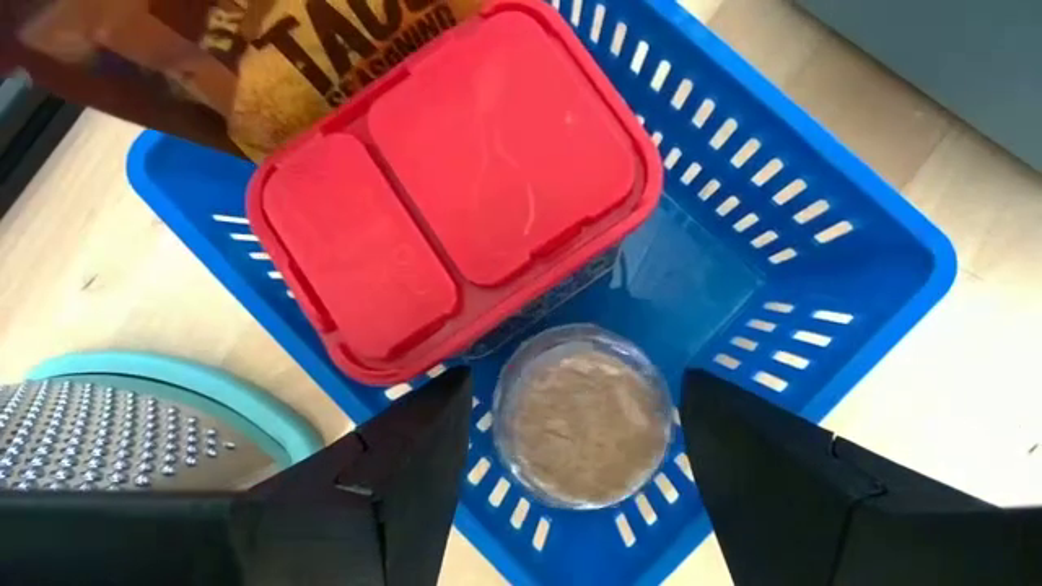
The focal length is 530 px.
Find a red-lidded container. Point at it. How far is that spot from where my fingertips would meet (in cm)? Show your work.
Where the fingertips would meet: pixel (574, 390), depth ≈ 11.0 cm
Red-lidded container: pixel (476, 176), depth ≈ 8.9 cm
Ahead = object depth - fingertip depth = 8.9 - 11.0 = -2.1 cm
Right of the fingertips ≈ -1.8 cm
Down from the fingertips ≈ -3.9 cm
Total distance = sqrt(ahead^2 + right^2 + down^2) = sqrt((-2.1)^2 + (-1.8)^2 + (-3.9)^2) = 4.8 cm
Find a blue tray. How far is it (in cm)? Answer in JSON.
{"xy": [783, 269], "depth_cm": 15.3}
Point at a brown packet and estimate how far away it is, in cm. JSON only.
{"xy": [222, 72], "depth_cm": 8.6}
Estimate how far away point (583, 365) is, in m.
0.11
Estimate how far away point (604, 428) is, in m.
0.10
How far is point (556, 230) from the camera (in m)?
0.09
